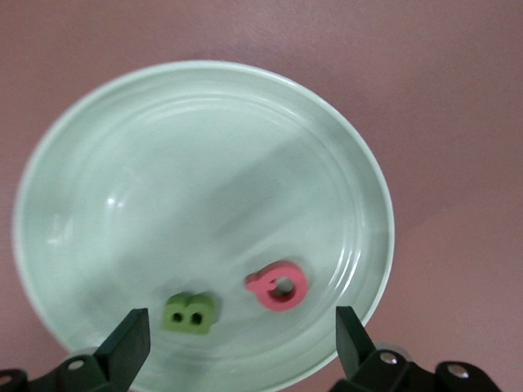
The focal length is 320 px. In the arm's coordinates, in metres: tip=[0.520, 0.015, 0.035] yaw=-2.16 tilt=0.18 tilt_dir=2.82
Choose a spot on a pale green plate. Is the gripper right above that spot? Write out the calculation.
Pale green plate: at (203, 164)
Spot straight below the gripper: (242, 275)
Gap right in the picture ≈ -0.020 m
Gap up in the picture ≈ 0.072 m
Picture right, in the arm's axes = (cos(yaw), sin(yaw)) = (cos(-2.16), sin(-2.16)) = (-0.556, -0.831)
Picture up, in the arm's axes = (-sin(yaw), cos(yaw)) = (0.831, -0.556)
Move = gap right × picture right + gap up × picture up = -0.020 × (-0.556, -0.831) + 0.072 × (0.831, -0.556) = (0.071, -0.023) m
Target = tip + move = (0.520, 0.015) + (0.071, -0.023) = (0.591, -0.008) m
Distance to move = √(0.071² + (-0.023)²) = 0.075 m
Lined up (within 0.02 m)? 0.075 ≥ 0.02, so no
